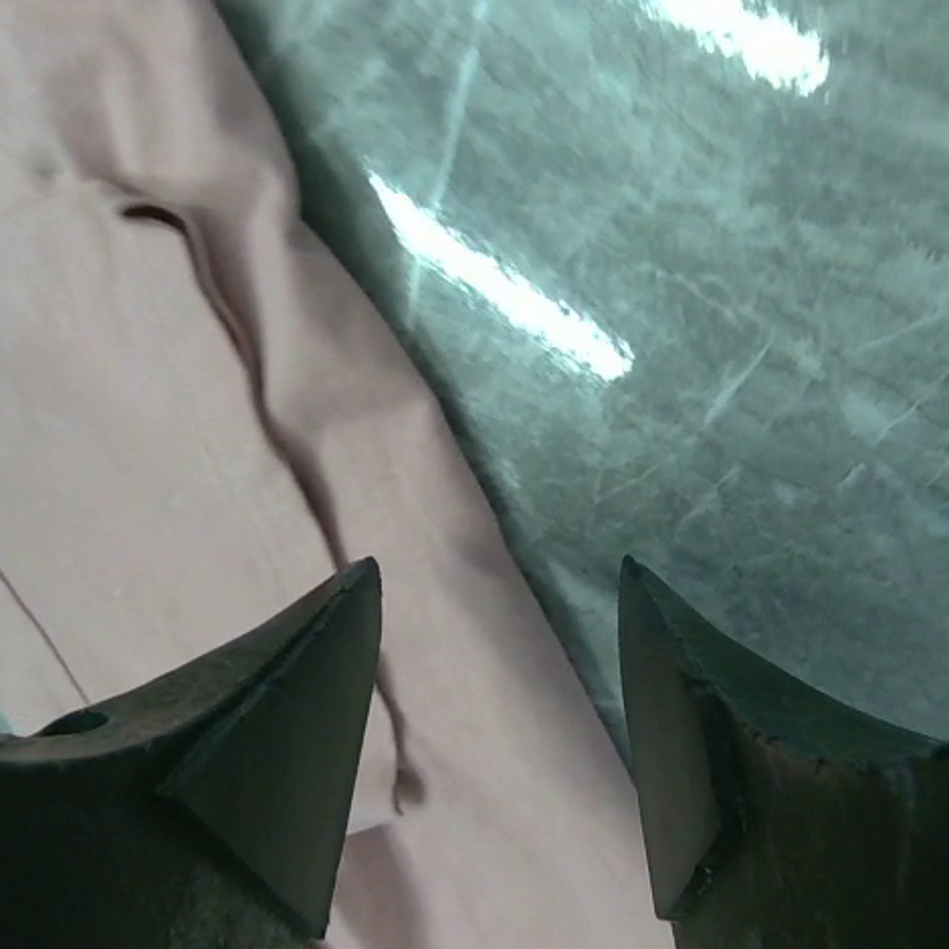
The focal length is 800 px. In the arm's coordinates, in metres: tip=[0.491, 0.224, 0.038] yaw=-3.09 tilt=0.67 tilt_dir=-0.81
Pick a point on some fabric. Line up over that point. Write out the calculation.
Fabric: pixel (142, 414)
Going straight down, the gripper lands at: (541, 539)
Gap right in the image ≈ -0.104 m
Gap up in the image ≈ 0.015 m
Image right, in the arm's axes = (cos(yaw), sin(yaw)) = (cos(-3.09), sin(-3.09)) = (-0.999, -0.052)
Image up, in the arm's axes = (-sin(yaw), cos(yaw)) = (0.052, -0.999)
Move = gap right * image right + gap up * image up = -0.104 * (-0.999, -0.052) + 0.015 * (0.052, -0.999) = (0.105, -0.010) m
New position = tip + move = (0.491, 0.224) + (0.105, -0.010) = (0.596, 0.214) m
Length of the move = sqrt(0.105^2 + (-0.010)^2) = 0.105 m
Lined up before moving (within 0.02 m)? 0.105 >= 0.02, so no
